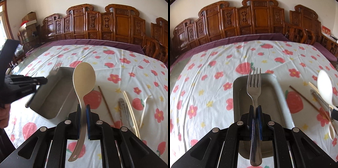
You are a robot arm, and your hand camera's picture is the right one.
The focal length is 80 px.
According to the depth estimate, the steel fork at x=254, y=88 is 15.5 cm from the camera.
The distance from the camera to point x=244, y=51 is 42.2 cm.
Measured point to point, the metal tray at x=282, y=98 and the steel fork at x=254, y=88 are 7.9 cm apart.
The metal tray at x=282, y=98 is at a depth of 18.3 cm.
